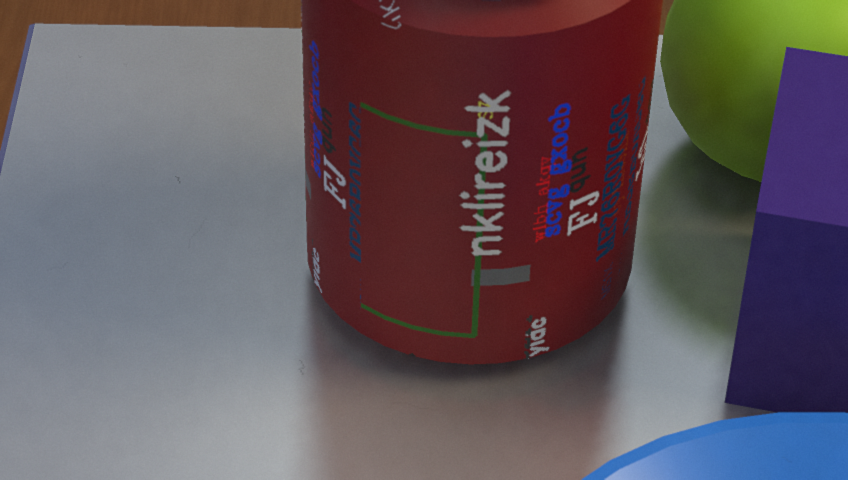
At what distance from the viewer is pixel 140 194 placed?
528 millimetres

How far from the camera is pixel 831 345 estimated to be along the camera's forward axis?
46.1 centimetres

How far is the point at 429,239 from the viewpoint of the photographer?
0.455m

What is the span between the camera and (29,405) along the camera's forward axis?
47.5 centimetres

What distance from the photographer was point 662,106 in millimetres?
557

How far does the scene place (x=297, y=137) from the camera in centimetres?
54.5

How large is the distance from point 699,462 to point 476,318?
0.198ft

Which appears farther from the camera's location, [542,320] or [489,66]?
[542,320]

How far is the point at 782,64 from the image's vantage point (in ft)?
1.622

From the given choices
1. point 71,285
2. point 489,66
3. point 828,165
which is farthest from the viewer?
point 71,285

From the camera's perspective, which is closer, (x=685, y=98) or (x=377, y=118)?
(x=377, y=118)

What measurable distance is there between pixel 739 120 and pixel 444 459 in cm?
10.9

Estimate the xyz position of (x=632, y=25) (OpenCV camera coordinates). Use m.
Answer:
(0.042, -0.043, 0.432)

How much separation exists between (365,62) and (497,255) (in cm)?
5.4

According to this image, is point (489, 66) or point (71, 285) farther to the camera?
point (71, 285)

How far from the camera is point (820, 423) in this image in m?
0.445

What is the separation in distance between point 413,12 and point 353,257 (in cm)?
7.2

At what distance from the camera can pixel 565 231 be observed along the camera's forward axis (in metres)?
0.458

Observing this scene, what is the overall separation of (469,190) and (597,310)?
2.24 inches

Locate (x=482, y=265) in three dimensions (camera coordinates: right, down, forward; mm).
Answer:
(12, 5, 458)

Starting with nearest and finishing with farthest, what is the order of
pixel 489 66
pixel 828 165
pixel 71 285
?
pixel 489 66, pixel 828 165, pixel 71 285

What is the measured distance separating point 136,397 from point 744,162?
15.5 cm

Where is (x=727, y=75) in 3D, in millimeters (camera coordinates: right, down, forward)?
(71, -38, 501)
